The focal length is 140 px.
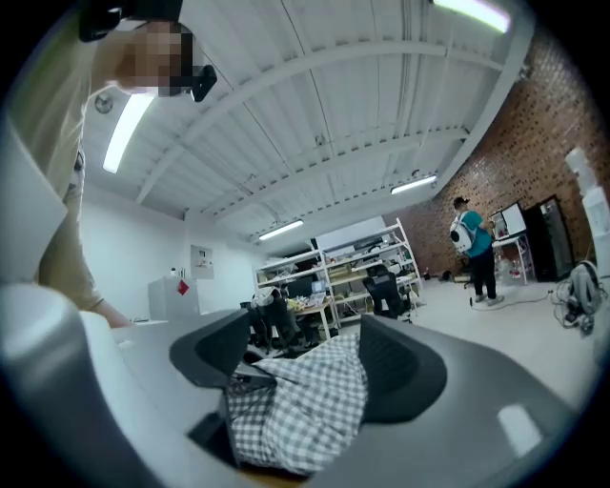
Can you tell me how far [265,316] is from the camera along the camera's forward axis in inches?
62.81

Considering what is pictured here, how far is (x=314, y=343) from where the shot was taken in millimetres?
1782

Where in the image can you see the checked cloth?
[306,409]
